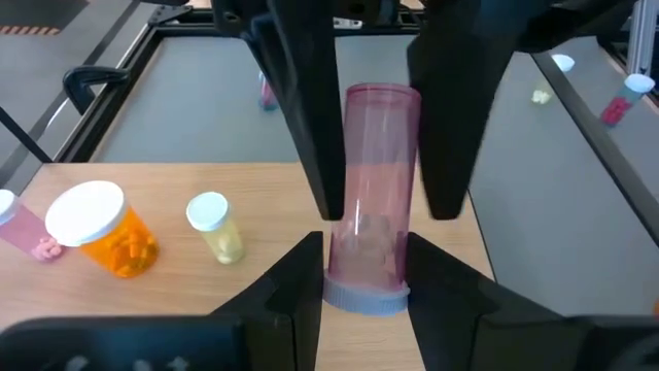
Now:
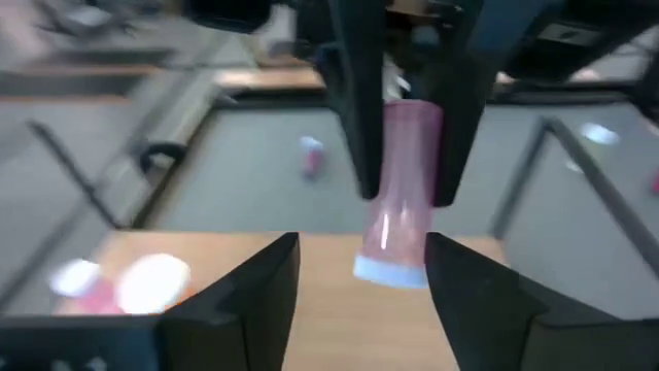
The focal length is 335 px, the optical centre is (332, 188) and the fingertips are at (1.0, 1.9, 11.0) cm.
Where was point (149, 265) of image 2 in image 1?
[80, 193]
